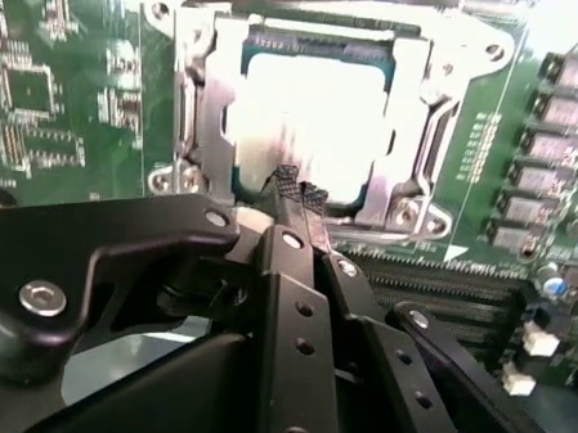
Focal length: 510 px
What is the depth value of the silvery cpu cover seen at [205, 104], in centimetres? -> 15.4
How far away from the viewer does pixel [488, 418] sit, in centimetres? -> 9.8
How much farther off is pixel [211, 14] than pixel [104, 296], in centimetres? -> 5.1
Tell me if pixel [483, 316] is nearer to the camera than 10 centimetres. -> no
